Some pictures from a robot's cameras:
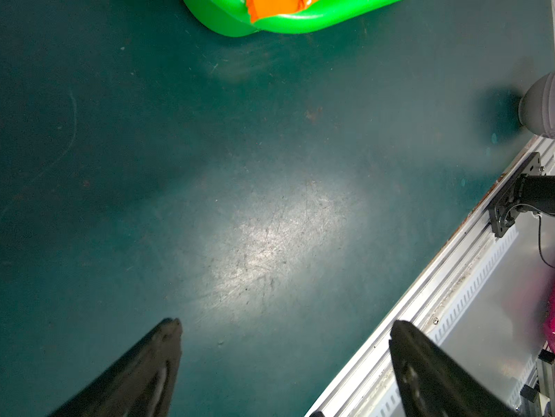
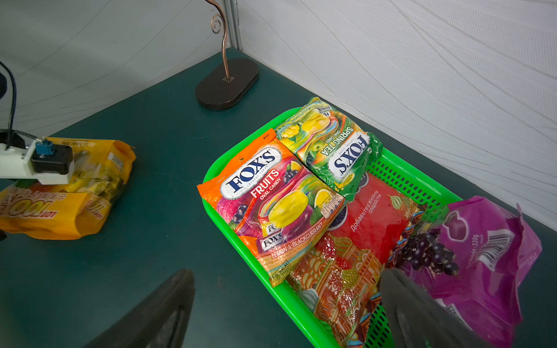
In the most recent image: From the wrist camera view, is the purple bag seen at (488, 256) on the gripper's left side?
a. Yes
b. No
b
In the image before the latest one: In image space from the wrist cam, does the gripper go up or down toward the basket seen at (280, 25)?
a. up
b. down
a
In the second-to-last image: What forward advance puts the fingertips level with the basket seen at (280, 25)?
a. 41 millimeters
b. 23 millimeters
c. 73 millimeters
c
